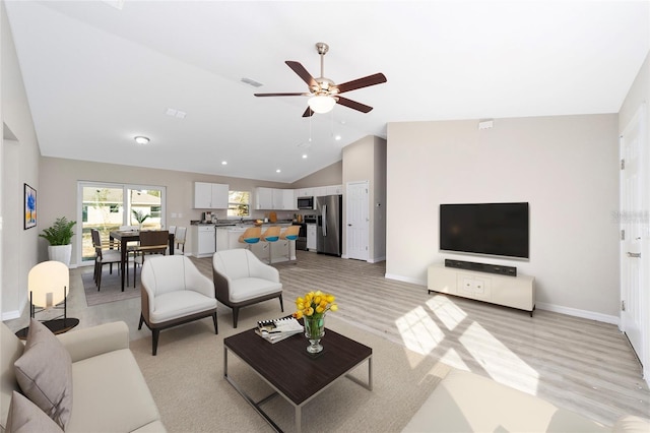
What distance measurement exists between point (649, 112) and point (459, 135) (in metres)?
2.17

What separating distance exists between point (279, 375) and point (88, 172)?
275 inches

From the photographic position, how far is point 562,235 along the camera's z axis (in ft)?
11.5

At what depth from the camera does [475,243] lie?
411 centimetres

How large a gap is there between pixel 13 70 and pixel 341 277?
5.14 meters

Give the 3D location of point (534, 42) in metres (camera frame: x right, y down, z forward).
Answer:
(1.91, -1.58, 2.43)

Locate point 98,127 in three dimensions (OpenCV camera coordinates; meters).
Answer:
(-4.11, -1.61, 4.83)

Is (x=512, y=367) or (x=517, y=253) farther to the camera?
(x=517, y=253)

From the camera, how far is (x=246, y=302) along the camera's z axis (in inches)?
121

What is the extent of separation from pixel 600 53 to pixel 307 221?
7255 millimetres

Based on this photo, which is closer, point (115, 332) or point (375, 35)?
point (115, 332)

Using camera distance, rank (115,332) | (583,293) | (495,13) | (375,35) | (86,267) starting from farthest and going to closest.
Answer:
(86,267) → (583,293) → (375,35) → (495,13) → (115,332)

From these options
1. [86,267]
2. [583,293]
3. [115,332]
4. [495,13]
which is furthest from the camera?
[86,267]

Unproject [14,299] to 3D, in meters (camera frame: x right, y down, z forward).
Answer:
(-3.70, 0.99, 3.18)

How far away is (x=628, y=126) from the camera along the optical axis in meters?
2.77

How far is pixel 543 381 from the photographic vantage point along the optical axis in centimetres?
208

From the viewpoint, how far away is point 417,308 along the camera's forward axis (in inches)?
141

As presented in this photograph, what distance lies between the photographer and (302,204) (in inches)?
358

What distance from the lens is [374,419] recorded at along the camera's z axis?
1712 millimetres

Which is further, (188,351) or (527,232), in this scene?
(527,232)

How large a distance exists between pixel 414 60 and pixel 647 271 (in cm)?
281

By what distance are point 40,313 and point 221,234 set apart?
362 centimetres

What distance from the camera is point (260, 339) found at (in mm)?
2086
